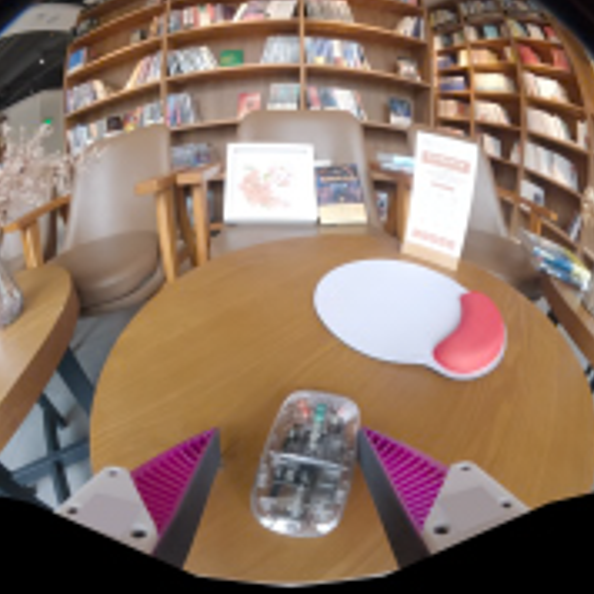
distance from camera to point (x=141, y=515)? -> 6.3 cm.
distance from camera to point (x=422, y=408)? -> 22.2 cm.
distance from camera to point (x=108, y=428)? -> 19.1 cm.
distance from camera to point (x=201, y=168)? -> 81.3 cm.
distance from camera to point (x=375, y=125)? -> 169.0 cm.
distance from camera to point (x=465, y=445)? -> 18.5 cm.
